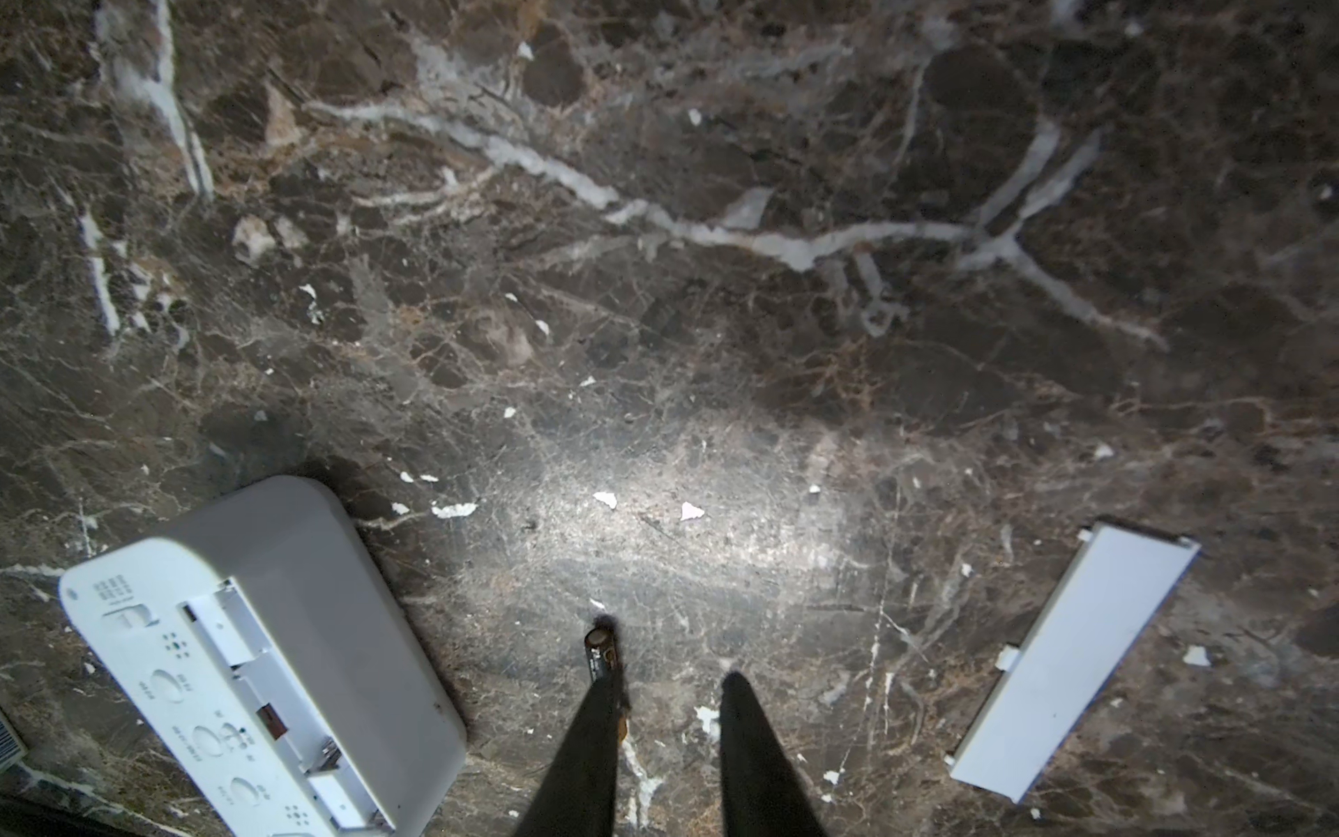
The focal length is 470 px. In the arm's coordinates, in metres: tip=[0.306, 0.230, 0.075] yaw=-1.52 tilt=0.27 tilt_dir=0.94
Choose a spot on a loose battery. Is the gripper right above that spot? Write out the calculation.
Loose battery: pixel (601, 650)
Where the gripper would land: (705, 539)
Offset right in the image ≈ -0.035 m
Offset up in the image ≈ -0.041 m
Image right, in the arm's axes = (cos(yaw), sin(yaw)) = (cos(-1.52), sin(-1.52)) = (0.051, -0.999)
Image up, in the arm's axes = (-sin(yaw), cos(yaw)) = (0.999, 0.051)
Move = offset right × image right + offset up × image up = -0.035 × (0.051, -0.999) + (-0.041) × (0.999, 0.051) = (-0.043, 0.033) m
Goal = tip + move = (0.306, 0.230) + (-0.043, 0.033) = (0.263, 0.263) m
Distance to move = √((-0.043)² + 0.033²) = 0.054 m
Lined up (within 0.02 m)? 0.054 ≥ 0.02, so no
